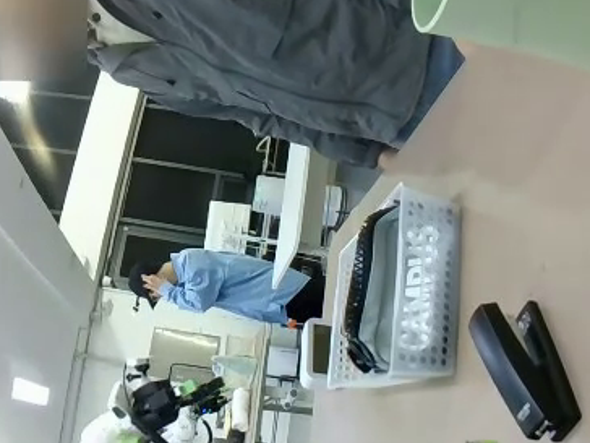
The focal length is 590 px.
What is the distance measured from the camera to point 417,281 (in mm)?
626

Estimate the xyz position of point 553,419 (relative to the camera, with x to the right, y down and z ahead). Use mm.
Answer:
(177, 131, 357)

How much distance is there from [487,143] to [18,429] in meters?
4.27

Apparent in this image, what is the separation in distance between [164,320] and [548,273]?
5.62 meters

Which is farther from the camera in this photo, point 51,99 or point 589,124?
point 51,99

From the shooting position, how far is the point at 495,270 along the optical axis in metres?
0.53

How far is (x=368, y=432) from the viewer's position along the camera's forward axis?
32.81 inches

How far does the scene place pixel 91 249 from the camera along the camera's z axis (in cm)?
516.6

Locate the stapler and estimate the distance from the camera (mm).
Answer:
(525, 370), 386 mm

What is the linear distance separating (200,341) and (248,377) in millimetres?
3460

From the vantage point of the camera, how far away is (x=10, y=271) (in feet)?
11.94

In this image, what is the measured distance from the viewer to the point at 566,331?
398mm

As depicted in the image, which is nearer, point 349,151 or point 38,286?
point 349,151

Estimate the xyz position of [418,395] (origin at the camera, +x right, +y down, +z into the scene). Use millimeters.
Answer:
(149, 204, 668)

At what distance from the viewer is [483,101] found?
2.031ft

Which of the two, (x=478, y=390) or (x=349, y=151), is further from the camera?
(x=349, y=151)

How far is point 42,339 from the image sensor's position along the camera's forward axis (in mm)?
4339

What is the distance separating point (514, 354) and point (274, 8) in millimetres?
567
